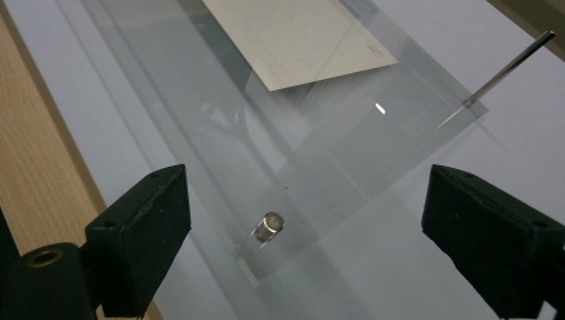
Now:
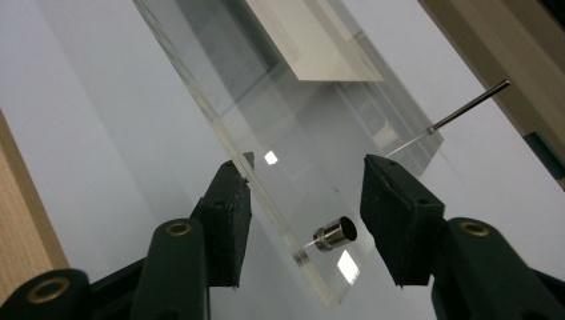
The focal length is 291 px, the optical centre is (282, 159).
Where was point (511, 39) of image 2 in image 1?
out of view
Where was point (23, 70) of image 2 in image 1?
[81, 94]
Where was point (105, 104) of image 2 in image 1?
[145, 113]
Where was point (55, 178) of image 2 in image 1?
[110, 176]
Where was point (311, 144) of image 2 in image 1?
[336, 125]
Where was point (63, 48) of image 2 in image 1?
[109, 72]
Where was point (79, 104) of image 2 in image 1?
[124, 115]
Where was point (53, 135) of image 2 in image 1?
[107, 142]
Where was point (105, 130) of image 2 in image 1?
[147, 133]
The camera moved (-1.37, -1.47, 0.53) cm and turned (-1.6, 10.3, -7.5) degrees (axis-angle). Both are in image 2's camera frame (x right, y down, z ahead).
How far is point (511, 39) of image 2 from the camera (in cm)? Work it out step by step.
Same point in image 1: out of view, so can't triangulate
Depth by eye ≈ 112.5 cm
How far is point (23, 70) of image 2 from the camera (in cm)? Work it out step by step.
Same point in image 1: (81, 94)
Lens distortion: small
Corrected for the turn = (81, 94) rotated by (1.6, -10.3, 7.5) degrees = (3, 40)
Parallax in y = 40 − 70 = -30 px
Pixels from centre = 40 − 159 = -119 px
Depth = (focal length × move down − pixels from centre × move ahead) ÷ parallax = (291 × (-1.47) − (-119) × 0.53) ÷ (-30) = (-427.77 − (-63.07)) ÷ (-30) = -364.7 ÷ (-30) = 12.2 cm
